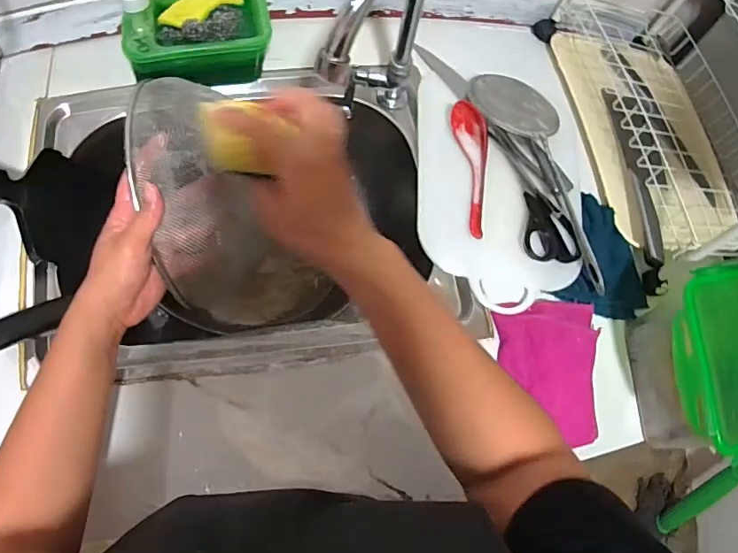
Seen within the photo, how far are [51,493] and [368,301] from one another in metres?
0.26

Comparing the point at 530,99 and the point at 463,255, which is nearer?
the point at 463,255

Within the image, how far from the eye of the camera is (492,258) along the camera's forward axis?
0.56 metres

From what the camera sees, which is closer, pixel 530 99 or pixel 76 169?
pixel 76 169

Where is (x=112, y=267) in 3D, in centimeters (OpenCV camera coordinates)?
(-18.9, -0.8, 37.0)

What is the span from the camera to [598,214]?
60.1 cm

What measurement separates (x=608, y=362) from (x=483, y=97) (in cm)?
32.7

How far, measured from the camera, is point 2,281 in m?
0.46

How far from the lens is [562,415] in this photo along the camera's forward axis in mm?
519

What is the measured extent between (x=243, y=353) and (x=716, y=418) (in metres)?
0.45

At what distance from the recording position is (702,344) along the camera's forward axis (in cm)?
43.1

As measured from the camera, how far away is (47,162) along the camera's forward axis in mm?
487

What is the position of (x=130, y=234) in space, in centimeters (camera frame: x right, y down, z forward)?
(-17.7, -3.4, 37.8)

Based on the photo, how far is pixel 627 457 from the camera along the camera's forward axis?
1442 millimetres

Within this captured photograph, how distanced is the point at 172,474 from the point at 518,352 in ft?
1.16

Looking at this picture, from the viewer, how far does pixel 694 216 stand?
0.59 meters

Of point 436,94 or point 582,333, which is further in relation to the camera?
point 436,94

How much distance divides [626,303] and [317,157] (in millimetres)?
422

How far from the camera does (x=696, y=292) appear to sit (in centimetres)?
44.4

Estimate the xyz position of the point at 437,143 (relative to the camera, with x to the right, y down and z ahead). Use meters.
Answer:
(0.081, -0.151, 0.605)

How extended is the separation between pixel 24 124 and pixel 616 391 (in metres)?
0.74
